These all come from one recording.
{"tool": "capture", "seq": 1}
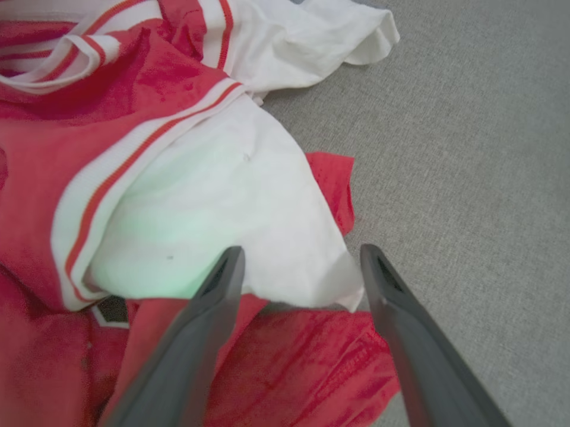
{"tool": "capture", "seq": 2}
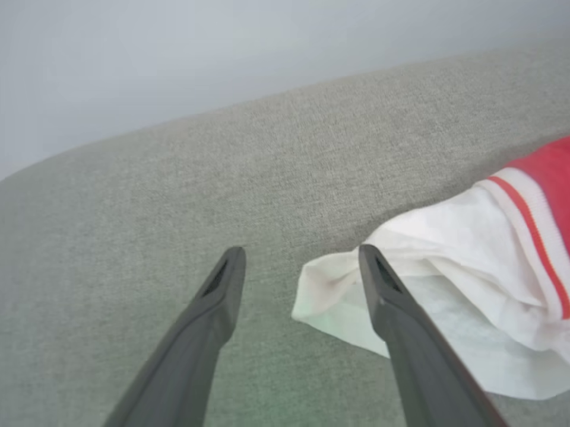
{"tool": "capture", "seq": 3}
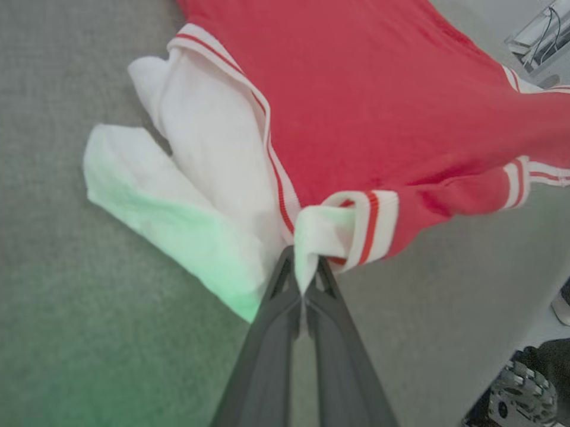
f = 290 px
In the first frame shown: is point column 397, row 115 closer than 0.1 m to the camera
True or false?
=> false
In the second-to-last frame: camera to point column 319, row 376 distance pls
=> 0.145 m
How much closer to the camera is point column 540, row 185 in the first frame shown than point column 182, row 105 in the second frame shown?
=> 0.150 m
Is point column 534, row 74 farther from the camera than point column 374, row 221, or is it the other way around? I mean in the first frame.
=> point column 534, row 74
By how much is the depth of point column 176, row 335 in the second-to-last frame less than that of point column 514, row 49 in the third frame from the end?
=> 0.160 m
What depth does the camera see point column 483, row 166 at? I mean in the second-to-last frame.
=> 0.177 m
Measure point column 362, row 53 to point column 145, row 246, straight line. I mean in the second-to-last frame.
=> 0.272 m
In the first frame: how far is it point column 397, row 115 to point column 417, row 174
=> 0.047 m
